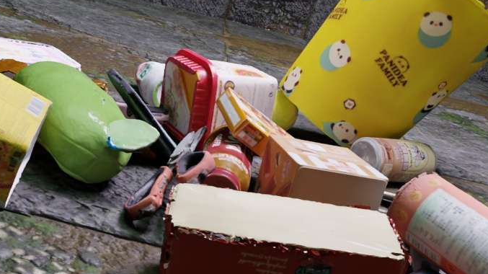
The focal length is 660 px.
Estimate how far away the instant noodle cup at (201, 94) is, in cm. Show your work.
Edges: (162, 93), (276, 93)
Physical size ≈ 14.9 cm
Size in the image = 276 − 162 = 114 px
Distance from the camera = focal length × physical size ÷ size in the image = 660 × 14.9 ÷ 114 = 86.3 cm
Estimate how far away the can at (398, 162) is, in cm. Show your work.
Edges: (350, 149), (435, 155)
Physical size ≈ 11.5 cm
Size in the image = √((435 − 350)² + (155 − 149)²) = 85 px
Distance from the camera = focal length × physical size ÷ size in the image = 660 × 11.5 ÷ 85 = 89.3 cm
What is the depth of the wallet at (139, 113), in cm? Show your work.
Edges: (107, 71), (170, 155)
Physical size ≈ 12.2 cm
Size in the image = √((170 − 107)² + (155 − 71)²) = 105 px
Distance from the camera = focal length × physical size ÷ size in the image = 660 × 12.2 ÷ 105 = 76.7 cm
